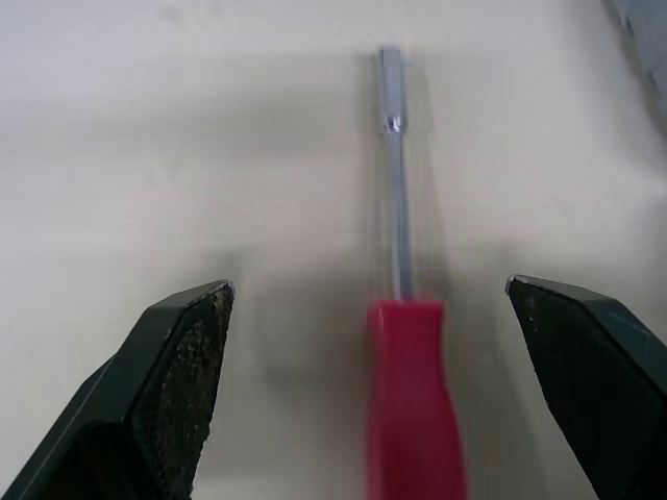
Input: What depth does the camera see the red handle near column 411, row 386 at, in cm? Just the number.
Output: 8.3
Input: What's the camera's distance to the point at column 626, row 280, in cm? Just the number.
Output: 10.9
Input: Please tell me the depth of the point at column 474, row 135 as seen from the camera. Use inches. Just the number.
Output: 4.7
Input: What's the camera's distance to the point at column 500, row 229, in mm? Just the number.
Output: 112
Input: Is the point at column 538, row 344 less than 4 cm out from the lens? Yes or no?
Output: no
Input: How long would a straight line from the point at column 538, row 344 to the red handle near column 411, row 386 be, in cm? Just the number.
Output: 3.0
